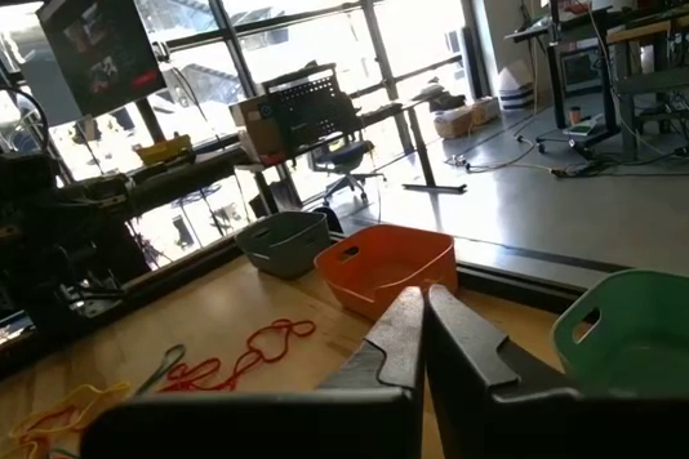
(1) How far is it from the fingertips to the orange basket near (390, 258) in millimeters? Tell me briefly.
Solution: Close to 407 mm.
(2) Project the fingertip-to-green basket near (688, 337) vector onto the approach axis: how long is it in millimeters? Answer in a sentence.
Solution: The green basket near (688, 337) is 136 mm ahead.
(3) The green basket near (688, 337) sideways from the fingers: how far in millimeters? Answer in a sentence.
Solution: It comes to 187 mm to the right.
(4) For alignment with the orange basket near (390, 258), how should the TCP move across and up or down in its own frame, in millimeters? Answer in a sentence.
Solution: The gripper should go 10 mm to the left and 155 mm down.
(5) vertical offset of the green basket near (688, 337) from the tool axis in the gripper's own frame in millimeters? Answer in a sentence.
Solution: Move 104 mm down.
